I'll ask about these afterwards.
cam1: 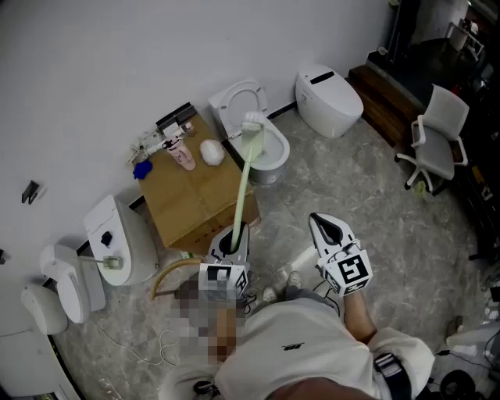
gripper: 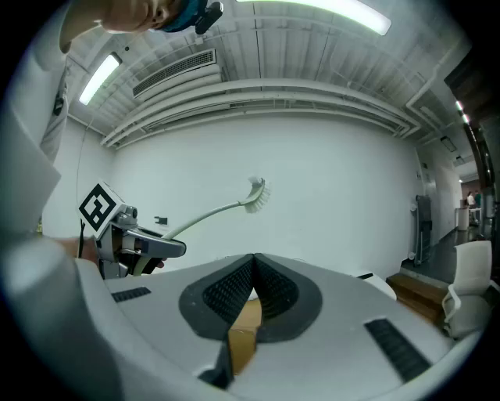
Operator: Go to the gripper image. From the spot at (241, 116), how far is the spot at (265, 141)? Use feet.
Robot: 1.9 ft.
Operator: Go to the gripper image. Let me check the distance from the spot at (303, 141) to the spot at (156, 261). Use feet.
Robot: 5.5 ft.
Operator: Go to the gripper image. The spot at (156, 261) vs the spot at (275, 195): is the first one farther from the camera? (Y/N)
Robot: N.
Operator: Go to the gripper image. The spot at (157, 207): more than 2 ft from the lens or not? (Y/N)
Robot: Y.
